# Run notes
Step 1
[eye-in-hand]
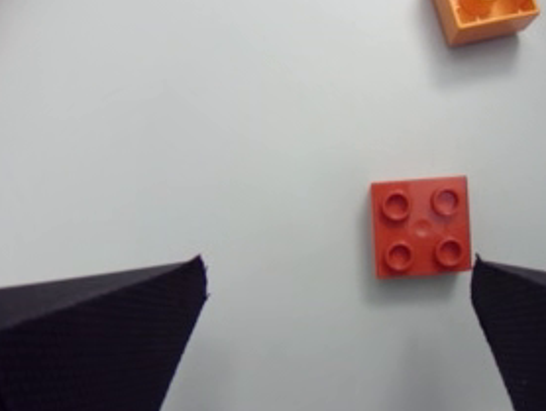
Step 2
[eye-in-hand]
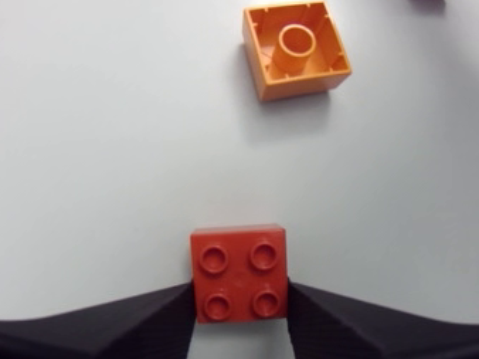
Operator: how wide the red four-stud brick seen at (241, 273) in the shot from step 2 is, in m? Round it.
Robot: 0.03
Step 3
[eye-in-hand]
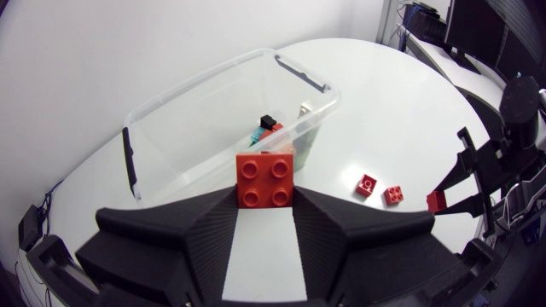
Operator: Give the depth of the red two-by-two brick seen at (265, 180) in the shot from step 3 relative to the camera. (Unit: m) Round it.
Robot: 0.10
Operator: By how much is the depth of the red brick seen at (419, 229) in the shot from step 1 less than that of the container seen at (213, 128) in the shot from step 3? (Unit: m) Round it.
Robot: 0.22
